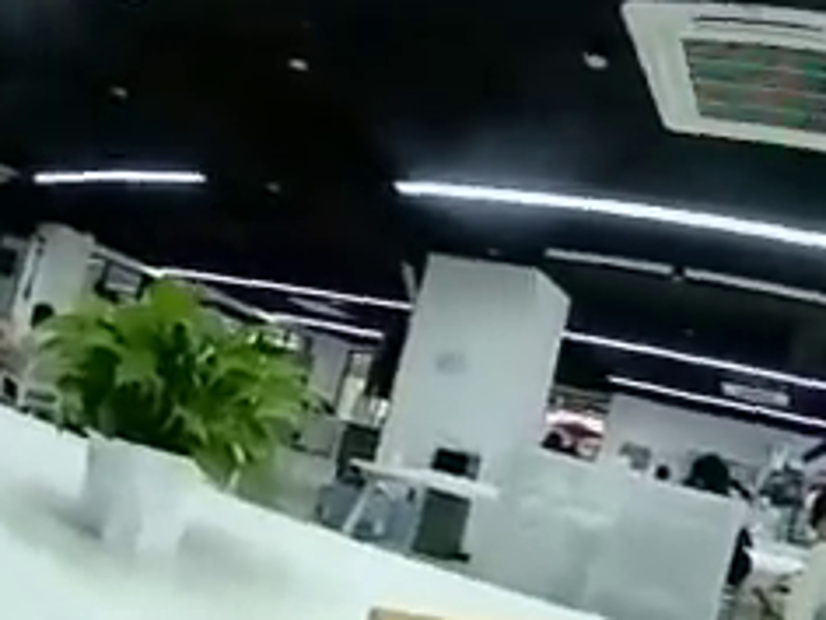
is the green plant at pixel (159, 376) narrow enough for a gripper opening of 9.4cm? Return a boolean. False
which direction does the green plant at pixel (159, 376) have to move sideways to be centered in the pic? Right
